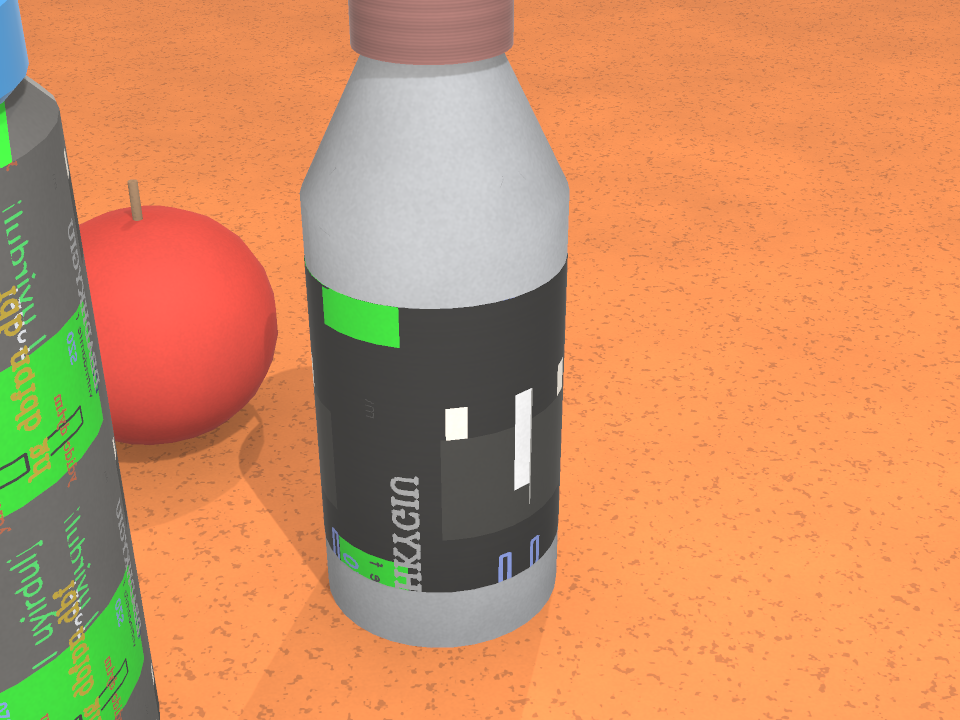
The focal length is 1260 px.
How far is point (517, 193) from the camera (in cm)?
22.8
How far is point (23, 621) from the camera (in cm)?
18.8
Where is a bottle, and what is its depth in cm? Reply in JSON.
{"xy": [437, 328], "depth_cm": 23.1}
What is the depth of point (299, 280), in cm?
42.8
